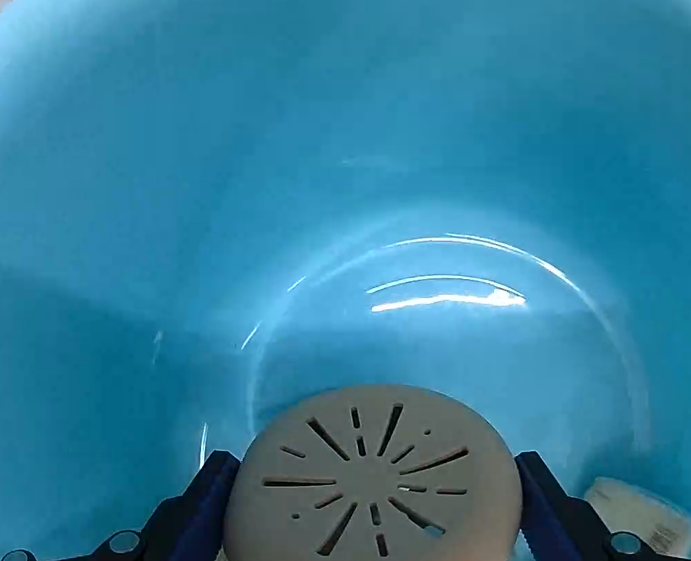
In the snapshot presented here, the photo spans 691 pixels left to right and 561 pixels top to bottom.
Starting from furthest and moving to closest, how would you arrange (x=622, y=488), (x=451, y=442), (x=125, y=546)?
(x=622, y=488), (x=451, y=442), (x=125, y=546)

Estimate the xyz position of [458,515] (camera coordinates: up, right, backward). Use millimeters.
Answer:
(-49, 24, -77)

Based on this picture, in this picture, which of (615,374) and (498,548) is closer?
(498,548)

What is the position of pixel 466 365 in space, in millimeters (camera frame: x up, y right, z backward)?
(-31, 46, -152)

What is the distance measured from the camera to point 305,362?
0.149m

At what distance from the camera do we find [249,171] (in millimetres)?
104

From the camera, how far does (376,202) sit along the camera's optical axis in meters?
0.138

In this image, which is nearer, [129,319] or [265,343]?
[129,319]

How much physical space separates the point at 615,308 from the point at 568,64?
0.106m

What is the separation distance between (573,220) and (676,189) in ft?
0.137

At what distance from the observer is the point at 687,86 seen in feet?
0.231

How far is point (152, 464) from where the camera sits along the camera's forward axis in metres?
0.124

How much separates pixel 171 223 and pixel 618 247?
14.6cm

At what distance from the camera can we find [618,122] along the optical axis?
0.092 m

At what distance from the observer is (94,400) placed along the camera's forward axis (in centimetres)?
10.2

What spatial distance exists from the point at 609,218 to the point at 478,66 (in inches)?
2.94

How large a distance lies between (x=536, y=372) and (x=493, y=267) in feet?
0.150

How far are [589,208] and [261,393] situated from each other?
134mm

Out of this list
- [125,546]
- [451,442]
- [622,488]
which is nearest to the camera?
[125,546]

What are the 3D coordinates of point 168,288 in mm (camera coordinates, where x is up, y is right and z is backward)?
(-1, -51, -113)

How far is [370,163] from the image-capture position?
0.395ft

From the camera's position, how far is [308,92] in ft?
0.299

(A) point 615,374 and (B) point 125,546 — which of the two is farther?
(A) point 615,374
